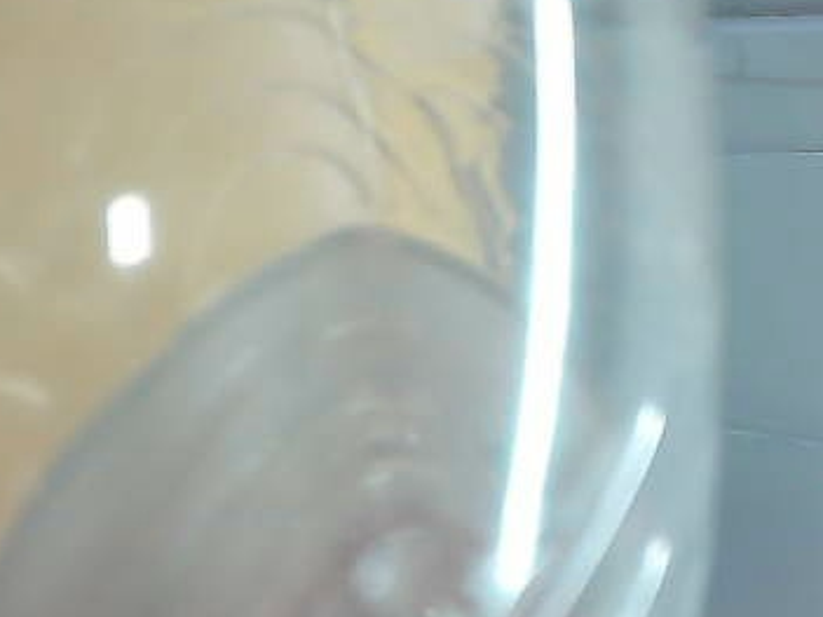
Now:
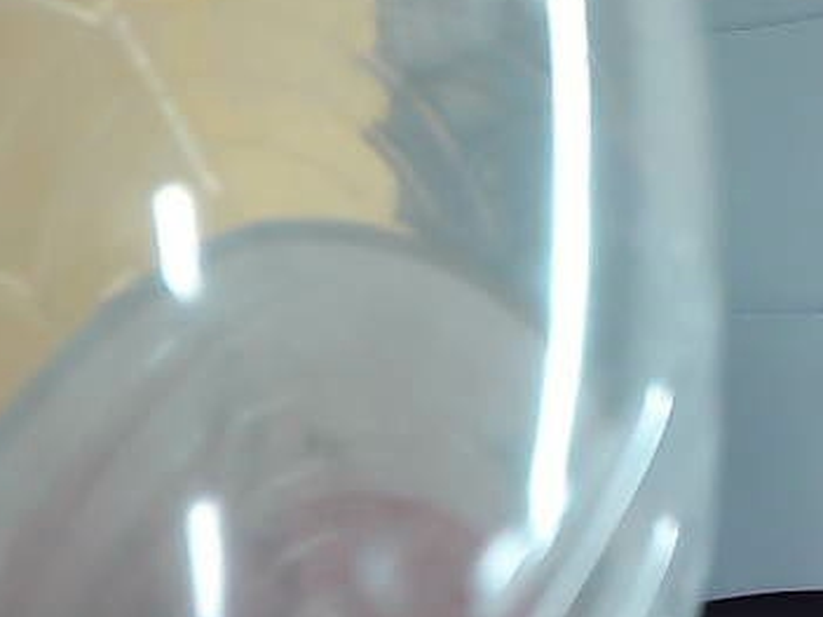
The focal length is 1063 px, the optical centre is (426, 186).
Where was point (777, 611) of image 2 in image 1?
out of view
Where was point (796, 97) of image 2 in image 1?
out of view
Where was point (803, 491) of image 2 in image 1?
out of view
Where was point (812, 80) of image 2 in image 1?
out of view
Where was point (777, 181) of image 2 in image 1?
out of view
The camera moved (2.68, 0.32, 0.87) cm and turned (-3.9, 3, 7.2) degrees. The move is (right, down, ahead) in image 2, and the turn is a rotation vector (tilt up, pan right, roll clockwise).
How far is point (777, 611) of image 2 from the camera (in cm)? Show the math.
In image 1: out of view, so can't triangulate
Depth ≈ 130.4 cm
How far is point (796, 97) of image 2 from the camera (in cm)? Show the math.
In image 1: out of view, so can't triangulate
Depth ≈ 155.3 cm
